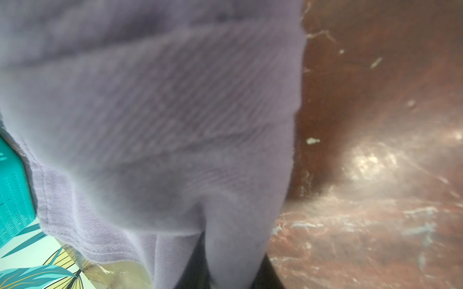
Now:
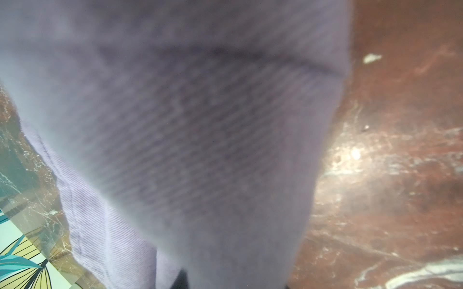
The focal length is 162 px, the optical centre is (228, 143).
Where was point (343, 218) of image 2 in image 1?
[316, 263]
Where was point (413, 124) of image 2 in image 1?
[357, 193]
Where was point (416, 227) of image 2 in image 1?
[379, 278]
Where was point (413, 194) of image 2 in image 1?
[370, 250]
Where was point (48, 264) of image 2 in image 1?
[81, 273]
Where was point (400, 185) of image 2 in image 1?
[358, 241]
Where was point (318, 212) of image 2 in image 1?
[294, 256]
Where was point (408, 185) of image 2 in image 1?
[364, 242]
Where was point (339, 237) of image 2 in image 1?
[315, 279]
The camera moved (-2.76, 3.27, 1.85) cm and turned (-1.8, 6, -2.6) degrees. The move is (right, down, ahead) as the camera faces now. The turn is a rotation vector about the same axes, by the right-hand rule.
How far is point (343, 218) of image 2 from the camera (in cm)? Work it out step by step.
In image 1: (316, 263)
Lens distortion: small, but non-square pixels can throw off triangulation
Depth ≈ 10.2 cm
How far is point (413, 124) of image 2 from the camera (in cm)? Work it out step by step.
In image 1: (357, 193)
Lens distortion: small
Without the rotation = (357, 193) rotated by (1.8, -6, 2.6) degrees = (328, 189)
Disparity in x = 328 − 413 = -85 px
Pixels from centre = 328 − 228 = 100 px
Depth = (focal length × move right − pixels from centre × move ahead) ÷ disparity = (162 × (-2.76) − 100 × 1.85) ÷ (-85) = (-447.12 − 185) ÷ (-85) = -632.12 ÷ (-85) = 7.4 cm
